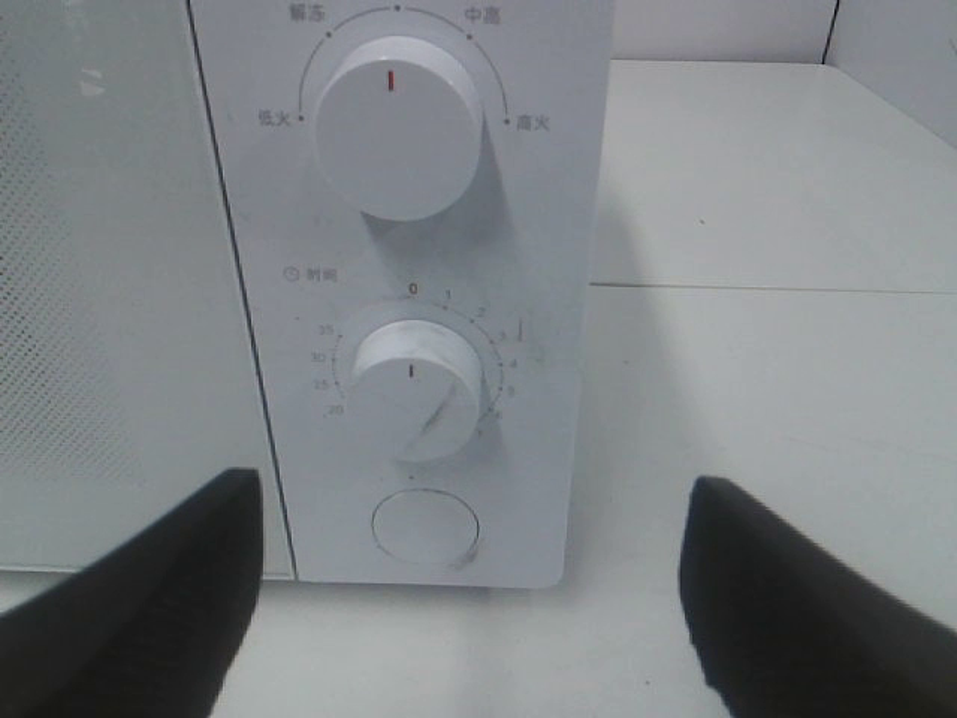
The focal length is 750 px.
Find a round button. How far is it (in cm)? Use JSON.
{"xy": [428, 528], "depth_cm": 24.7}
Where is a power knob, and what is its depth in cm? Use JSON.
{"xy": [395, 127], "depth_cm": 16.0}
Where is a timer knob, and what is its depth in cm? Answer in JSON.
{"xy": [416, 386], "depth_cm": 19.6}
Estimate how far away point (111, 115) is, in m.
0.18
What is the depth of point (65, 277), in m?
0.20
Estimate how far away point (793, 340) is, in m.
0.42
